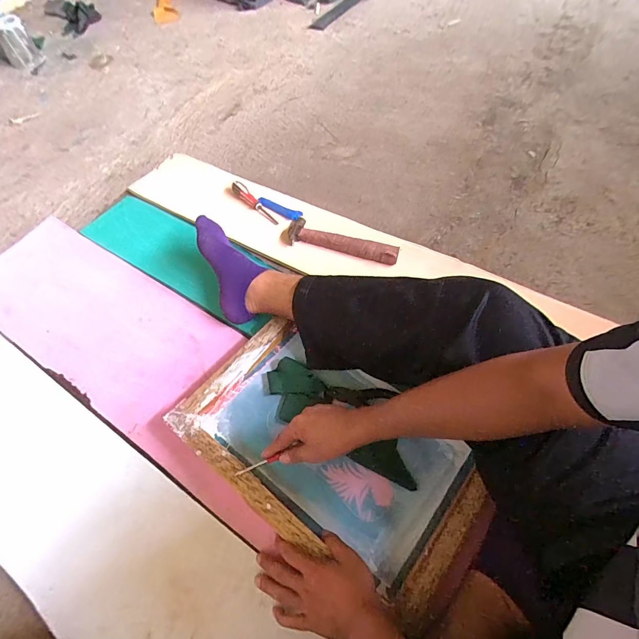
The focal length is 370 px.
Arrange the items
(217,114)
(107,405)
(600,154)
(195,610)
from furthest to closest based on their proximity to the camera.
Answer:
(217,114), (600,154), (107,405), (195,610)

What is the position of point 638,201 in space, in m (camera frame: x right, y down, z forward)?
(0.736, -0.272, 0.851)

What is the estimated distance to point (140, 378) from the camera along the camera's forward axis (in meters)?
0.70

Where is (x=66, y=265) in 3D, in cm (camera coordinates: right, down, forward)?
(-56.4, -12.0, 82.4)

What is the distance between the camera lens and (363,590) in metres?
0.48

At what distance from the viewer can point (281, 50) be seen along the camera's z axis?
1227mm

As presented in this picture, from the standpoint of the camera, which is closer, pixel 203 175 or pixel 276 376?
pixel 276 376

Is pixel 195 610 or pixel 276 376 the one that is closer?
pixel 195 610

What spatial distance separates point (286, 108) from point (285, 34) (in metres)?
0.37

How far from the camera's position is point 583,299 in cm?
74.2

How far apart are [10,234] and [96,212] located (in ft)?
0.67

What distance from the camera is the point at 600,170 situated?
878 mm

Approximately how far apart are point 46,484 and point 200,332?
0.35 metres

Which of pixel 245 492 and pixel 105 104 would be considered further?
pixel 105 104

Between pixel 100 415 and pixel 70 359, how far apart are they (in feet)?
0.47

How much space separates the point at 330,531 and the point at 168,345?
451mm

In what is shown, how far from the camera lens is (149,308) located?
777mm

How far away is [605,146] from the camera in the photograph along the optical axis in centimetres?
92.5

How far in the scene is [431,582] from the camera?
19.70 inches

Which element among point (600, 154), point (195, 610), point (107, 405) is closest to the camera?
point (195, 610)

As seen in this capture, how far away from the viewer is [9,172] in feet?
3.27

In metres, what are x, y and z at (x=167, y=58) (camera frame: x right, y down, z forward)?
(-0.508, -0.875, 1.237)

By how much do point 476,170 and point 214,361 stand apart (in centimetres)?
76.9
